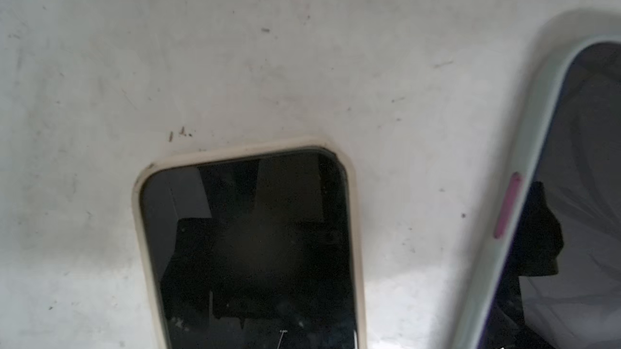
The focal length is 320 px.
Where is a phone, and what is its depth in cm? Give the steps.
Position in the image: (248, 231)
Edges: (157, 330), (363, 309)
Apparent size = sqrt((363 - 157)**2 + (330 - 309)**2) = 207 px
Real size ~ 7.9 cm
Depth = focal length * real size / apparent size = 320 * 7.9 / 207 = 12.2 cm
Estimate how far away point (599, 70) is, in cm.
9.8
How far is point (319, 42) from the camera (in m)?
0.105
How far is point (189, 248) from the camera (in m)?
0.119
